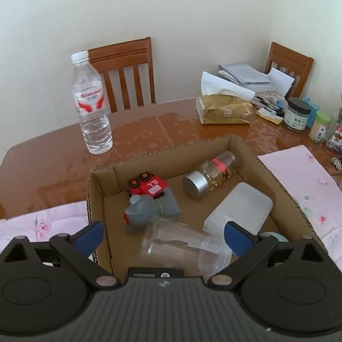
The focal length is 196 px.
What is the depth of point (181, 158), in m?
0.31
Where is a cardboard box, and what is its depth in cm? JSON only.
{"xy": [273, 189], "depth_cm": 24.8}
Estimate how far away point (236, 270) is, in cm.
6.4
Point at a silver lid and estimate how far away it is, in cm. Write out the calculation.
Location: (196, 183)
Edge pixels: (186, 175), (202, 195)
Size in pixels = √((202 - 186)² + (195 - 175)²) = 26 px
Real size ≈ 3.6 cm
Distance from the camera = focal length × real size / size in pixels = 196 × 3.6 / 26 = 27.1 cm
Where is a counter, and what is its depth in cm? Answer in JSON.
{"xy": [48, 168], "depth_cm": 39.4}
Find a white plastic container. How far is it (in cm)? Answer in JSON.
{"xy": [240, 210], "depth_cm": 22.6}
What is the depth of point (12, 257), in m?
0.07
